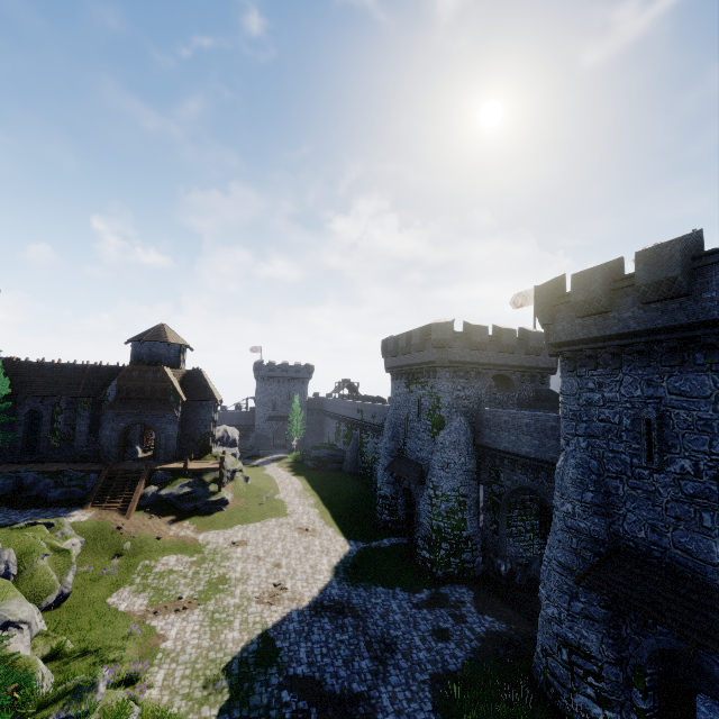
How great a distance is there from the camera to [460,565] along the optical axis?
23.5m

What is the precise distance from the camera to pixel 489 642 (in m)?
17.4

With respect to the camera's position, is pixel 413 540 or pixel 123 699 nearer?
pixel 123 699

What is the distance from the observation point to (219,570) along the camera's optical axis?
22.4 m

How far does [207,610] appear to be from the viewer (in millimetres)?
18297

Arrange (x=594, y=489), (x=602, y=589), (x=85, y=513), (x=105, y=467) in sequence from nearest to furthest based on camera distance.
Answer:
1. (x=602, y=589)
2. (x=594, y=489)
3. (x=85, y=513)
4. (x=105, y=467)

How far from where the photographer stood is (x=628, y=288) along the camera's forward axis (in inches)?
517

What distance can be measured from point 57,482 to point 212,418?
13597mm

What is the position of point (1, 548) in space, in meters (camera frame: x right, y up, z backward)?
(-17.37, -9.19, -17.45)

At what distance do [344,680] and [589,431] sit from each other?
1419 centimetres

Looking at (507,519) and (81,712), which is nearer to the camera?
(81,712)

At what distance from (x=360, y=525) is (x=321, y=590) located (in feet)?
37.4

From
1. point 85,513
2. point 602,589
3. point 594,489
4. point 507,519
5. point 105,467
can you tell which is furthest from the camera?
point 105,467

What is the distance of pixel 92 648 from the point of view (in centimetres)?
1480

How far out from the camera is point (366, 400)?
62719 mm

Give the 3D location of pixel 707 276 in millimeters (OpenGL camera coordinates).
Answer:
(10526, 2500, -10883)

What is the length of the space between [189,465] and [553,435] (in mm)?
30461

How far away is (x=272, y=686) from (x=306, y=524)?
670 inches

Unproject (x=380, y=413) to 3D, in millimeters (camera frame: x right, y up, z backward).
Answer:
(2565, -6726, -44375)

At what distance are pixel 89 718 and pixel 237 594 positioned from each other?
33.4ft

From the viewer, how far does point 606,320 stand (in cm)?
1387

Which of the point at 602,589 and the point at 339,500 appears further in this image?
the point at 339,500

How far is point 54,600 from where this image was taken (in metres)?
17.8
